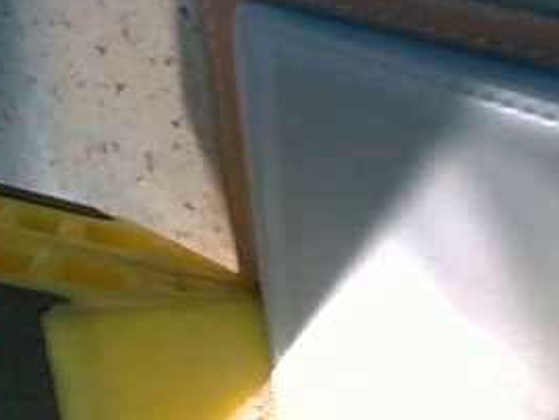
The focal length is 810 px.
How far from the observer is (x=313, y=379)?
0.120 m

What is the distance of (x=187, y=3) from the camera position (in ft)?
0.410

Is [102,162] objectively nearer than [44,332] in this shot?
No

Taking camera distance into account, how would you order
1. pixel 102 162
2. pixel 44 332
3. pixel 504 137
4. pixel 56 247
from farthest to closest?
pixel 102 162, pixel 56 247, pixel 44 332, pixel 504 137

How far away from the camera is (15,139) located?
0.666 feet

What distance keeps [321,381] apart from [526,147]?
56mm

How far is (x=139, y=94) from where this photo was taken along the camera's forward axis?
147 mm

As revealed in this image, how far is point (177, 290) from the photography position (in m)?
0.120

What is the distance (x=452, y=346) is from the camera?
0.092 m

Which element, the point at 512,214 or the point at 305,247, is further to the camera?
the point at 305,247

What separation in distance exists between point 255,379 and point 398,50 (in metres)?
0.064

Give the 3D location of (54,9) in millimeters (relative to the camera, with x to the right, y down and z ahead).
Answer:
(-43, -39, 160)

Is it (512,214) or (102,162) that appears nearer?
(512,214)

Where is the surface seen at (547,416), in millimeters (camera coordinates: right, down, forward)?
(29, 22, 84)

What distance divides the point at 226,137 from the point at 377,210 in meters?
0.043

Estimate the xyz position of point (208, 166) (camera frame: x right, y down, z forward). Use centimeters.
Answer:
(-1.2, -0.7, 13.8)

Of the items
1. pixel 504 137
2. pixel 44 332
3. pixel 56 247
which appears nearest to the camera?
pixel 504 137

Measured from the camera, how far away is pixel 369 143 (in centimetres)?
9.0

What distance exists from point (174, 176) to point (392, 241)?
0.211 feet

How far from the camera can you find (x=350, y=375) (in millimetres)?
110

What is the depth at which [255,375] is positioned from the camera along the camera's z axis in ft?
0.422

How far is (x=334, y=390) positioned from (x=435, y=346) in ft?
0.085

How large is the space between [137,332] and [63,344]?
11 millimetres
